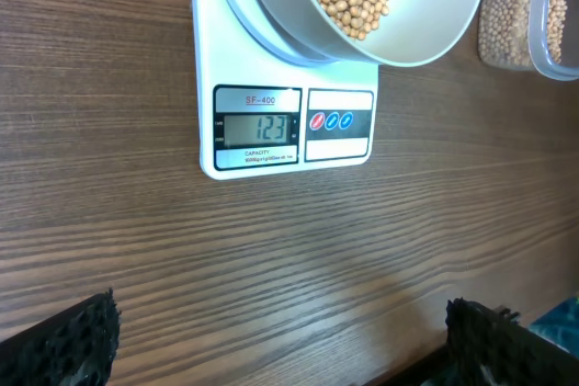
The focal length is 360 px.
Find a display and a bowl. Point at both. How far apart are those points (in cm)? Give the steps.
Display: pixel (250, 128), depth ≈ 24.1 cm
Bowl: pixel (423, 27), depth ≈ 23.4 cm
Gap in the image plane ≈ 13.3 cm
Depth gap = 24.1 - 23.4 = 0.7 cm
Total distance = sqrt(gap in the image plane^2 + depth gap^2) = sqrt(13.3^2 + 0.7^2) = 13.3 cm
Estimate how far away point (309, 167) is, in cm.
27.8
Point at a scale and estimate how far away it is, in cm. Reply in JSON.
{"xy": [286, 99], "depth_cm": 25.1}
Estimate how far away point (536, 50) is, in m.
0.34
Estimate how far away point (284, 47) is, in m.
0.23
